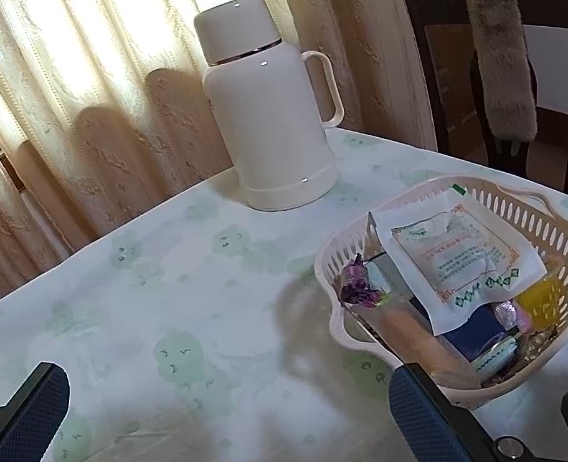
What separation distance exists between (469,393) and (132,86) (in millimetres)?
872

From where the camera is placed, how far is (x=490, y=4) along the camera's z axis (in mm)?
579

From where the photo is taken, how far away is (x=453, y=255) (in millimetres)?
212

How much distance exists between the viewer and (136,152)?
898mm

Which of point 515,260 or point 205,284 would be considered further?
point 205,284

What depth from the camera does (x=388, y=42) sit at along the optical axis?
107.2cm

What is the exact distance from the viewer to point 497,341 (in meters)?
0.19

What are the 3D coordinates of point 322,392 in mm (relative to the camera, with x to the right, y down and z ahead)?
(29, 108, 243)

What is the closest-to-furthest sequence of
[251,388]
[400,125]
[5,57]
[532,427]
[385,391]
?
[532,427] < [385,391] < [251,388] < [5,57] < [400,125]

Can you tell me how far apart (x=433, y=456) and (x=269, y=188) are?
1.254 ft

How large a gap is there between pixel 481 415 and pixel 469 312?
0.07 m

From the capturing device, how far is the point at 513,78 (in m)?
0.62

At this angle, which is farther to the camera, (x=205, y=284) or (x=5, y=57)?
(x=5, y=57)

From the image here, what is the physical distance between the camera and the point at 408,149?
49.3 centimetres

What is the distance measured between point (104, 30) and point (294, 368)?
0.82m

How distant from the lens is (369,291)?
213 millimetres

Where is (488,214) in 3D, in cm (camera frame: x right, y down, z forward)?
(14.3, -1.3, 24.0)

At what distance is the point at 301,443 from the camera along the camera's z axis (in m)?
0.21

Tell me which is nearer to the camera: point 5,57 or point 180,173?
point 5,57

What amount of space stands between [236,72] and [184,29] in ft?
1.88

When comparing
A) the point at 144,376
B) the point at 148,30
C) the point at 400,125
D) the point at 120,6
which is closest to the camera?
the point at 144,376

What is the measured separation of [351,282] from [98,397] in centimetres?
23.6

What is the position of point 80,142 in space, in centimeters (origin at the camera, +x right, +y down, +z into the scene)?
(-47.9, -22.0, 80.8)
